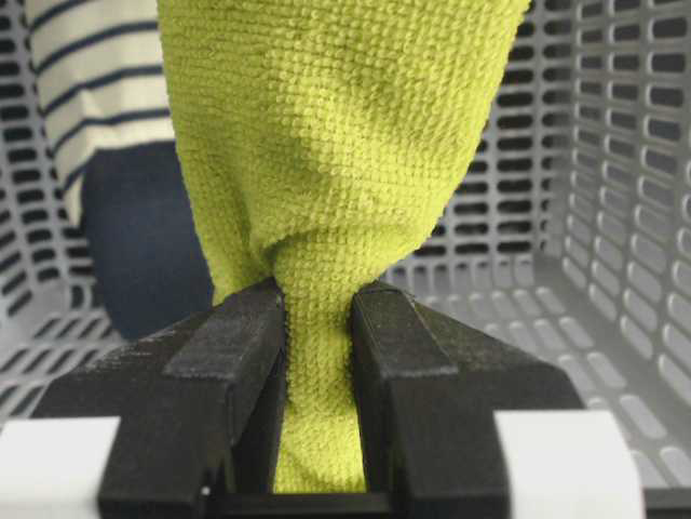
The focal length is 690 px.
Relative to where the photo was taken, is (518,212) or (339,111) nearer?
(339,111)

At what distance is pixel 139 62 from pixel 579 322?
0.210 metres

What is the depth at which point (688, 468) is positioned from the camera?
22.6cm

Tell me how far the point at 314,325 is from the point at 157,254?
6.15 inches

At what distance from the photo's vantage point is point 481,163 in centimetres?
32.8

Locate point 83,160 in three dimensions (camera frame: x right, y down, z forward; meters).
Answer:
(-0.092, -0.035, 0.252)

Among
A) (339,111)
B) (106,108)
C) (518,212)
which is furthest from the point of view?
(518,212)

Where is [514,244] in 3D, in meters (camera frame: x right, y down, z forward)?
(0.090, -0.005, 0.340)

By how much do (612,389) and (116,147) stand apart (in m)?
0.210

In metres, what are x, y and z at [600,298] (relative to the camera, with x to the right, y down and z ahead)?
(0.117, 0.019, 0.300)

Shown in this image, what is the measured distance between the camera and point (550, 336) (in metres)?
0.296

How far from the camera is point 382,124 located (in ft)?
0.423

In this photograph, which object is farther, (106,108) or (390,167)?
(106,108)

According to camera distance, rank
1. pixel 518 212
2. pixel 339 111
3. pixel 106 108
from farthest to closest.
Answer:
pixel 518 212 > pixel 106 108 > pixel 339 111

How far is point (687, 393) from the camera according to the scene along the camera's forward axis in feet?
0.801

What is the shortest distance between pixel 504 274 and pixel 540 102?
83 millimetres

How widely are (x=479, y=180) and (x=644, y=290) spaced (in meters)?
0.091

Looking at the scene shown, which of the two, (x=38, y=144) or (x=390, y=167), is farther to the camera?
(x=38, y=144)

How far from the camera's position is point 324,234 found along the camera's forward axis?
0.133 metres

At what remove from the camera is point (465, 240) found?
33.2 centimetres

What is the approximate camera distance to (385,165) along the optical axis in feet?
0.429

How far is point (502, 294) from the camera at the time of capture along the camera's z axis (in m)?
0.323

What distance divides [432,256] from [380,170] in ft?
0.683
